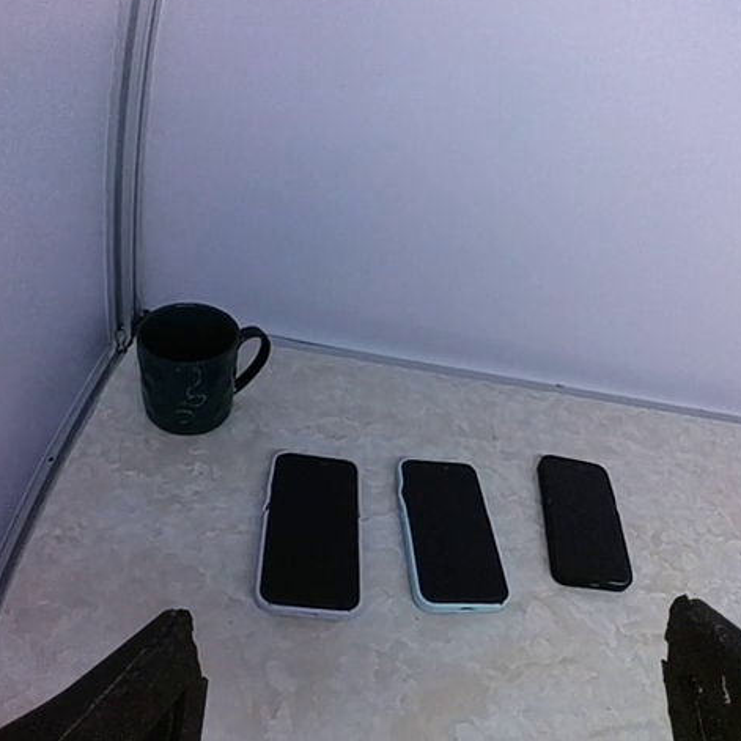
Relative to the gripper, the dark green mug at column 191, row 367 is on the left.
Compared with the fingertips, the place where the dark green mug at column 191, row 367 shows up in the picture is higher.
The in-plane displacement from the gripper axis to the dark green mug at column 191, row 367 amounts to 18.1 cm left and 9.1 cm down.
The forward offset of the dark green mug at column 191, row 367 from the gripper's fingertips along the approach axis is 30.3 cm.
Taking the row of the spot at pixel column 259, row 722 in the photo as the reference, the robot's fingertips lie above it.
